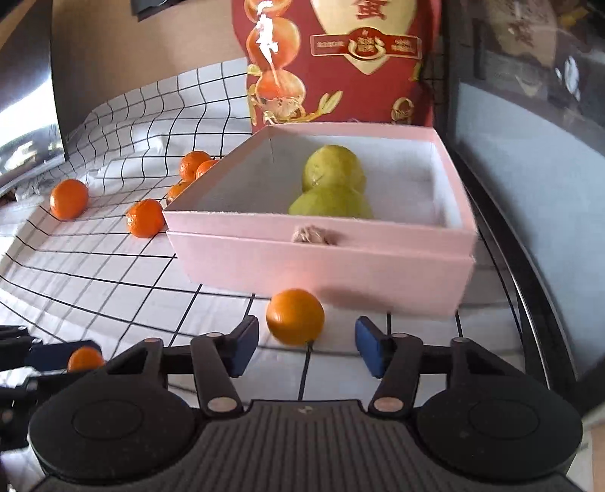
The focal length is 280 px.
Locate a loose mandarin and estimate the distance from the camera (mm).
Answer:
[295, 316], 134 mm

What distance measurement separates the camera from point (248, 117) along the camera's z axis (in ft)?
1.390

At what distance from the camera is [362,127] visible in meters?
0.284

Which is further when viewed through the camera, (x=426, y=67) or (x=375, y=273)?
(x=426, y=67)

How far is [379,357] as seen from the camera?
95 mm

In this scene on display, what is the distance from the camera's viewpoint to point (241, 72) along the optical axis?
375 millimetres

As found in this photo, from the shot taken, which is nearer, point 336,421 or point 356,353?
point 336,421

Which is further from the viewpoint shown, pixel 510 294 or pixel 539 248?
pixel 510 294

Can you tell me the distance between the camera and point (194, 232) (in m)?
0.177

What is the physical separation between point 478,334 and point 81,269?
38.7 centimetres

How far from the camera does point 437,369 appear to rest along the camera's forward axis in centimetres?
8.0

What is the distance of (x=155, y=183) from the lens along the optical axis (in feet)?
1.312

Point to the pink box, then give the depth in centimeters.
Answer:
(321, 265), 16.4 centimeters

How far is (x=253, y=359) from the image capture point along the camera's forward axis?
16.1 centimetres

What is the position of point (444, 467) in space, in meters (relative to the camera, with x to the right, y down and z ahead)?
(0.026, 0.040, 0.037)

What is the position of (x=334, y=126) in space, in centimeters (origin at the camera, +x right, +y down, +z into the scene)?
(3.1, -14.4, 29.2)

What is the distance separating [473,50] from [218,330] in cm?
41.5

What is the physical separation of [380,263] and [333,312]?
0.051 meters

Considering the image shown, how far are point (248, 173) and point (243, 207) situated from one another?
0.038 m
